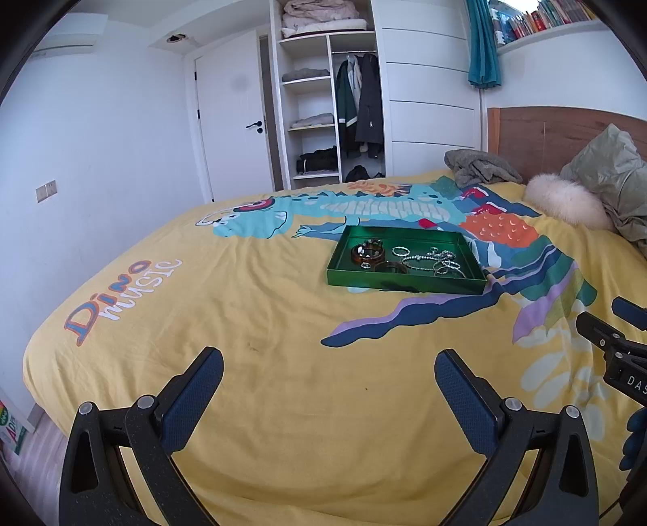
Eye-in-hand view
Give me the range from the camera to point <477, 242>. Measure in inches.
about 20.4 in
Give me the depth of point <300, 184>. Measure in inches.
about 73.4 in
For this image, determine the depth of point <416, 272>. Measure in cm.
about 48.0 cm
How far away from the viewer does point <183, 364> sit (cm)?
about 30.9 cm
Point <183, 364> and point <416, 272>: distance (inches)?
about 17.7 in
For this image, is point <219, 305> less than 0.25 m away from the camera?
no
